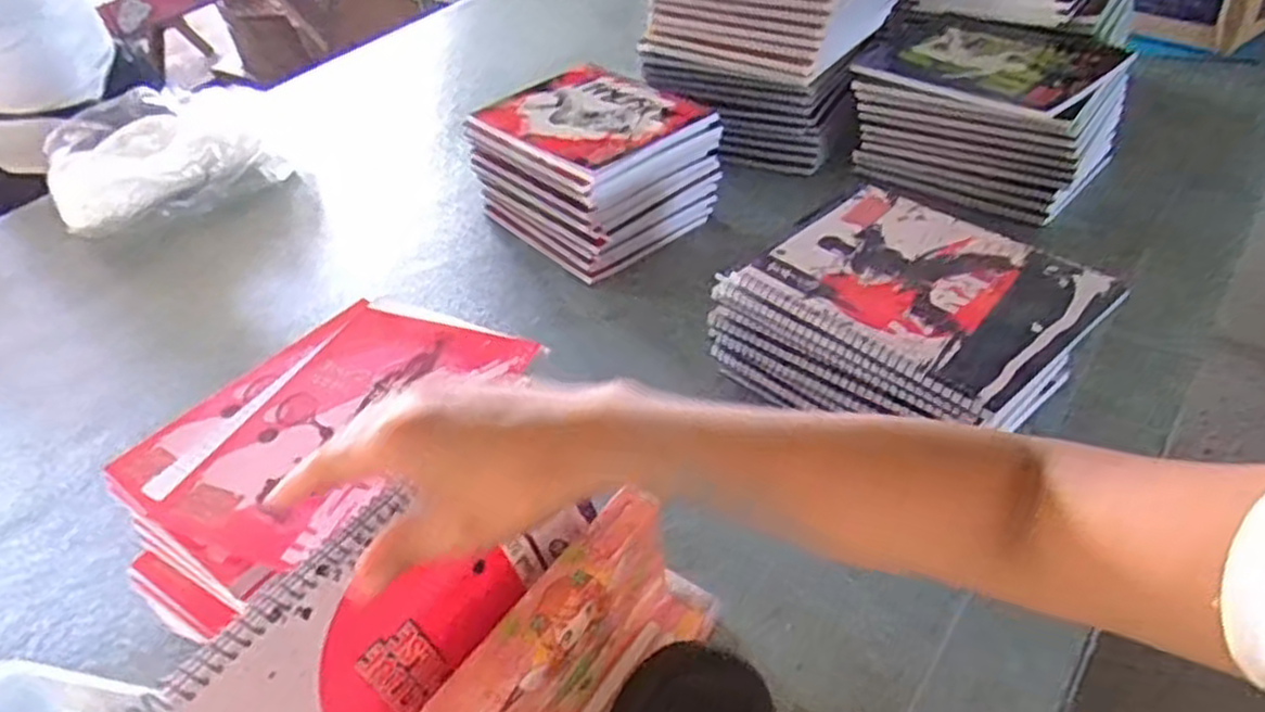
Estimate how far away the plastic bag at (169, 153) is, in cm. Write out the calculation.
Endpoints: (46, 181), (274, 129)
Actual size ≈ 29.6 cm
Size in the image = sqrt((274 - 46)^2 + (181 - 129)^2) = 234 px
Focal length ≈ 830 px
Distance from the camera = focal length * actual size / size in the image = 830 * 29.6 / 234 = 105.0 cm
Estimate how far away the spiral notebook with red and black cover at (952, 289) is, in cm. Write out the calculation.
Endpoints: (728, 276), (1126, 294)
Actual size ≈ 26.2 cm
Size in the image = sqrt((1126 - 728)^2 + (294 - 276)^2) = 398 px
Distance from the camera = focal length * actual size / size in the image = 830 * 26.2 / 398 = 54.6 cm
